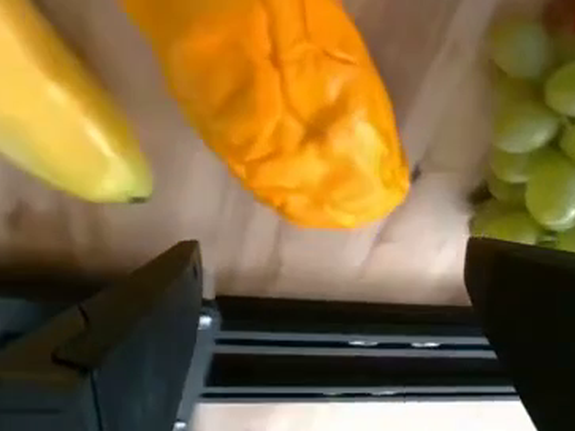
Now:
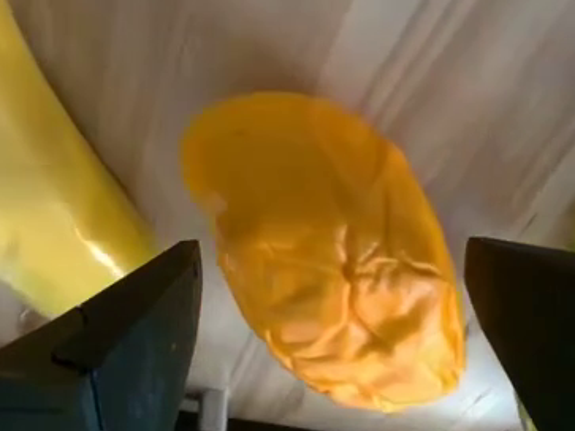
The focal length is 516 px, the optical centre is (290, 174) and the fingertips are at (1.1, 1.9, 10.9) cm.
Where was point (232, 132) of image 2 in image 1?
out of view
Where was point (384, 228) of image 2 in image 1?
[301, 18]
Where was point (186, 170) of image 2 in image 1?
out of view
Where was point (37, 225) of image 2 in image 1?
out of view
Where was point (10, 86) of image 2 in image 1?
out of view
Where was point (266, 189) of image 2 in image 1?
out of view
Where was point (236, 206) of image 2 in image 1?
[169, 14]
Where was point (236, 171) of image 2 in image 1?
out of view
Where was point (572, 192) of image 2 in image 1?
[484, 19]
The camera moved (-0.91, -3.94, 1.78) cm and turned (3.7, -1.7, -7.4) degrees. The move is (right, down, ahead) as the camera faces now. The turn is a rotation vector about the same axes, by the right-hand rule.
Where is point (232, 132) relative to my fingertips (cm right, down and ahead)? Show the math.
In image 1: out of view, so can't triangulate
Depth ≈ 10.8 cm
Right of the camera = (x - centre x) * depth / focal length = (232 - 290) * 10.8 / 516 = -1.2 cm
Down from the camera = (y - centre y) * depth / focal length = (132 - 174) * 10.8 / 516 = -0.9 cm
From the fingertips = (right, down, depth) - fingertips = (-1.2, -0.9, 10.8) - (1.1, 1.9, 10.9) = (-2.3, -2.8, -0.1) cm
Between the fingers? no
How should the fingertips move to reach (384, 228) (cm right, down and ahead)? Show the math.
In image 1: (301, 18)
Lens distortion: small
With the camera's turn undone = (301, 18) rotated by (-3.7, 1.7, 7.4) degrees = (334, 57)
Disparity in y = 57 - 228 = -171 px
Pixels from centre = 57 - 174 = -117 px
Depth = (focal length * move down - pixels from centre * move ahead) / disparity = (516 * (-3.94) - (-117) * 1.78) / (-171) = (-2033.04 - (-208.26)) / (-171) = -1824.78 / (-171) = 10.7 cm
Right of the camera = (x - centre x) * depth / focal length = (384 - 290) * 10.7 / 516 = 1.9 cm
Down from the camera = (y - centre y) * depth / focal length = (228 - 174) * 10.7 / 516 = 1.1 cm
From the fingertips = (right, down, depth) - fingertips = (1.9, 1.1, 10.7) - (1.1, 1.9, 10.9) = (0.8, -0.8, -0.2) cm
Between the fingers? yes
